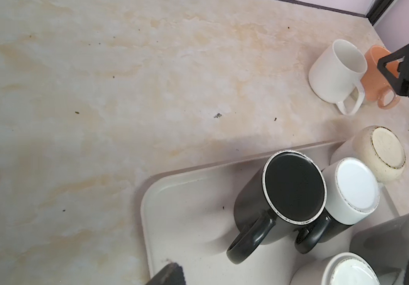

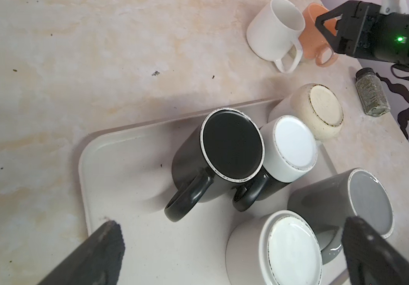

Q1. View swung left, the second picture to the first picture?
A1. Yes

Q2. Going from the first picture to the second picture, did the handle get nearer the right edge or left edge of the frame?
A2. Left edge

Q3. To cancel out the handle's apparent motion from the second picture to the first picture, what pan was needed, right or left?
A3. Right

